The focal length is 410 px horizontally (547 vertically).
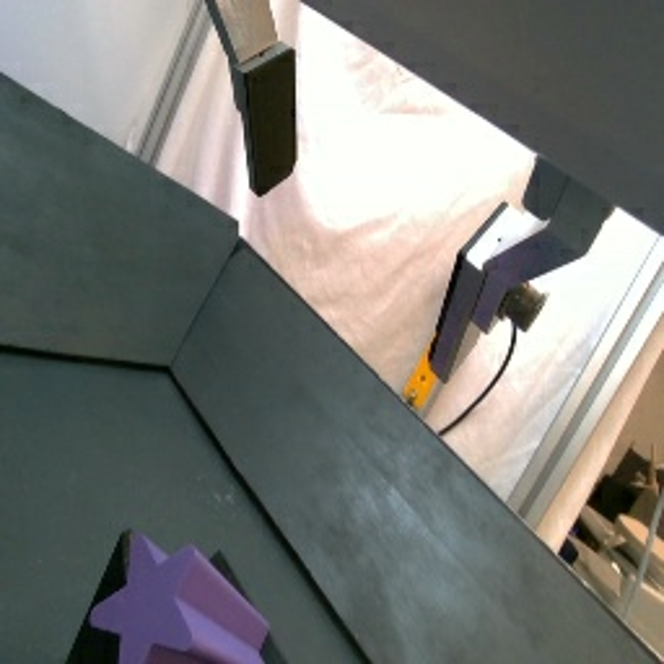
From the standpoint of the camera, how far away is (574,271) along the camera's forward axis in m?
0.54

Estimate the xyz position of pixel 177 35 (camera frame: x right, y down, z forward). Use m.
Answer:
(-0.346, -0.533, 0.952)

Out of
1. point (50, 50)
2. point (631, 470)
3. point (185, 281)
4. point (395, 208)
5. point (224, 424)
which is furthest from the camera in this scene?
point (631, 470)

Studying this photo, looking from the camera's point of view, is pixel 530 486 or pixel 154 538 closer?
pixel 154 538

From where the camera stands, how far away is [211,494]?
0.42 meters

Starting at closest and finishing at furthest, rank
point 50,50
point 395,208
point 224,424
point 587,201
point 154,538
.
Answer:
1. point 587,201
2. point 154,538
3. point 224,424
4. point 395,208
5. point 50,50

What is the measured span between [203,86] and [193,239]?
0.45 meters

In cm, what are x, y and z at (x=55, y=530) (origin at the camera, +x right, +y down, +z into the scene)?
(-19.2, 10.5, 28.8)

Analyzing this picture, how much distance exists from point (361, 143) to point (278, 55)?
0.57 meters

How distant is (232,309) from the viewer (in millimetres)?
601

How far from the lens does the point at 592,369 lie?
1.643 ft

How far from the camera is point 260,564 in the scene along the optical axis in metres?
0.39

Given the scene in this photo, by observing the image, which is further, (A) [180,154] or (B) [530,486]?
(A) [180,154]

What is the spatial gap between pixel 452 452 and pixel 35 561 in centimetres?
41.3

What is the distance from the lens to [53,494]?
30.9 centimetres

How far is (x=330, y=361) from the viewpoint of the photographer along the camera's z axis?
1.818 ft

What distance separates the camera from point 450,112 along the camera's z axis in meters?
0.62

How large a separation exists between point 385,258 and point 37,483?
48.1cm

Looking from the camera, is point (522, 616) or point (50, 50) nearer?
point (522, 616)

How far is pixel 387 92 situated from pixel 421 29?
0.65 m

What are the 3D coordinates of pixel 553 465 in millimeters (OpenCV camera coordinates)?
(285, 122, 501)

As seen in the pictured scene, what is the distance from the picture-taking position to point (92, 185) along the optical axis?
0.47 meters

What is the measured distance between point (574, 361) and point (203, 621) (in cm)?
51.6
